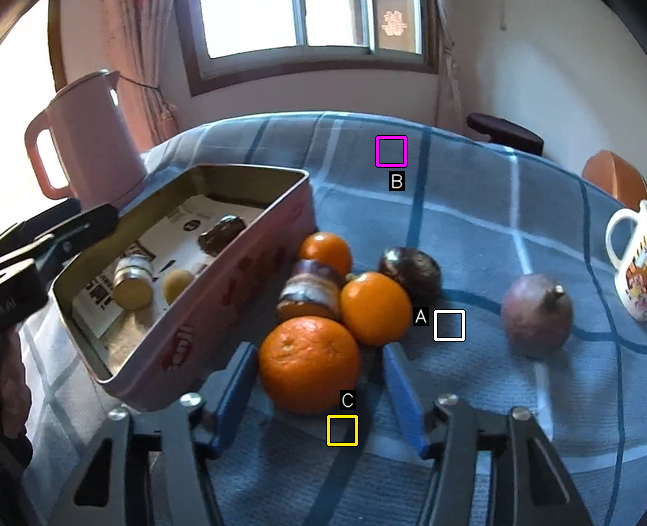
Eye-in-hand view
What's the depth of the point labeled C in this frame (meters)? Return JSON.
{"value_m": 0.106}
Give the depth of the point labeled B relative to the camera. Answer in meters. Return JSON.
{"value_m": 0.262}
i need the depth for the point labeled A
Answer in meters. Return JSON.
{"value_m": 0.142}
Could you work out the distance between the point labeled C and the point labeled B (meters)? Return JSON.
{"value_m": 0.261}
